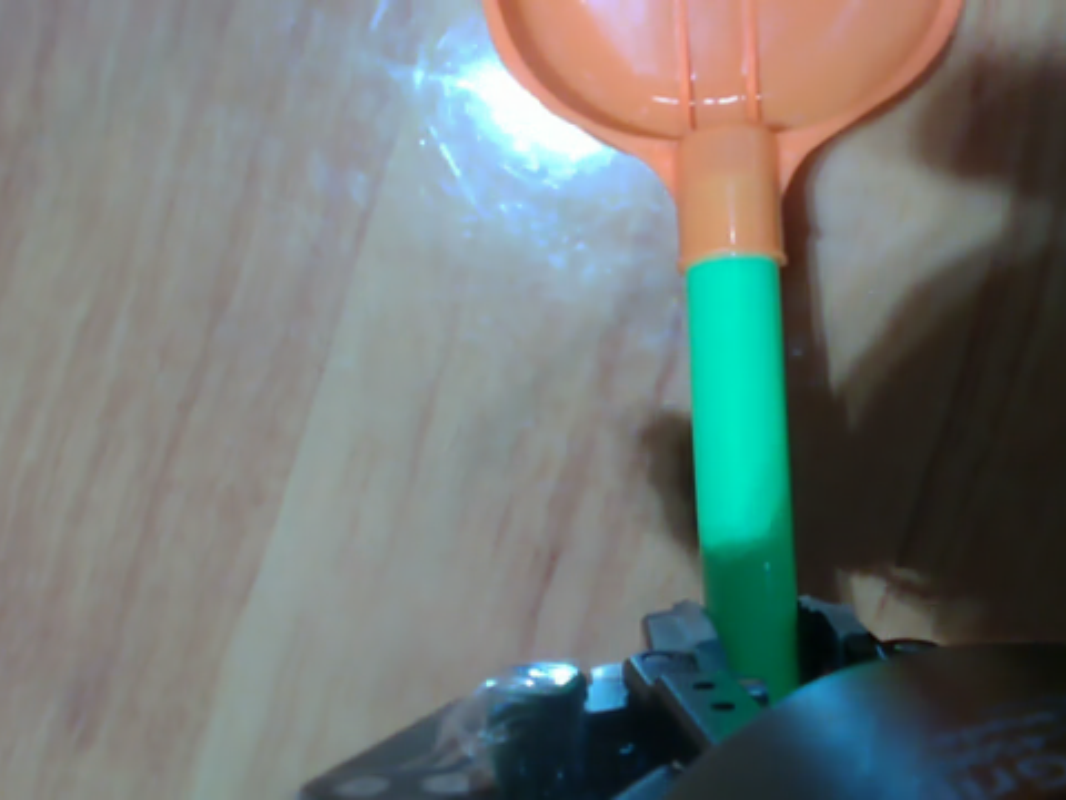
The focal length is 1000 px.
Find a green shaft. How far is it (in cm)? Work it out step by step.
Pixel: (731, 281)
Edge pixels: (695, 479), (788, 474)
Apparent size = √((788 - 695)² + (479 - 474)²) = 93 px
Physical size ≈ 1.7 cm
Distance = focal length · physical size / apparent size = 1000 · 1.7 / 93 = 18.3 cm
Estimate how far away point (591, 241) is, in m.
0.274
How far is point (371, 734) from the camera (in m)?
0.324
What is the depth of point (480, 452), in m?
0.294
